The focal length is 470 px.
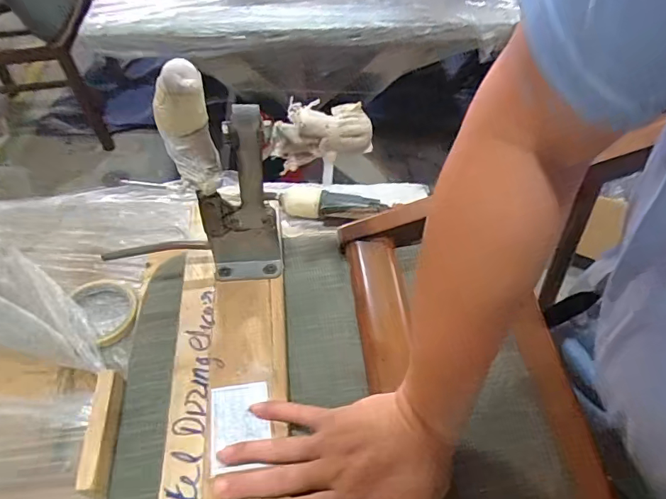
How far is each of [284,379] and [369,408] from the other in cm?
8.8

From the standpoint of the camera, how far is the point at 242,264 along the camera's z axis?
0.50 metres

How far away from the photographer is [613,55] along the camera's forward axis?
186mm

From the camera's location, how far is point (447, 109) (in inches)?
59.37

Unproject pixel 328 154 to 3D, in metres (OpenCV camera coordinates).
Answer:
(-0.003, -0.078, 0.385)

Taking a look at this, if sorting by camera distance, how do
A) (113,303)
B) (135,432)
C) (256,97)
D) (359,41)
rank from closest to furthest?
(135,432)
(113,303)
(359,41)
(256,97)

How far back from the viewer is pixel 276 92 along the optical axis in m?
1.27

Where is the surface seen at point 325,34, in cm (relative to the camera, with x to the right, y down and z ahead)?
(-1.7, -47.6, 103.8)

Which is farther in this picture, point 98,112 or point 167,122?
point 98,112

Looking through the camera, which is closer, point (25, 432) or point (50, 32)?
point (25, 432)

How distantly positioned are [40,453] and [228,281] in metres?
0.26

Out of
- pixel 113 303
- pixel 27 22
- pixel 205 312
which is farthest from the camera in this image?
pixel 27 22

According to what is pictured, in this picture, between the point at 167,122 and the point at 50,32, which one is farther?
the point at 50,32

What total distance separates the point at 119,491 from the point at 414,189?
553mm

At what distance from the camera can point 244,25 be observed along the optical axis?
1.03 metres

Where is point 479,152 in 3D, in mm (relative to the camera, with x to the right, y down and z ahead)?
(82, -54, 261)

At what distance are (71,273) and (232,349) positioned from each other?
30.1cm

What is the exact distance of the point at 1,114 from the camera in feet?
6.29

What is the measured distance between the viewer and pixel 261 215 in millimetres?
443

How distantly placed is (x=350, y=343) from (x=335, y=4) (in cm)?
89.7

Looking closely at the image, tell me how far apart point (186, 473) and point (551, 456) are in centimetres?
30.8

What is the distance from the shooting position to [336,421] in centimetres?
37.9

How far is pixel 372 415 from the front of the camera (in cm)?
37.6
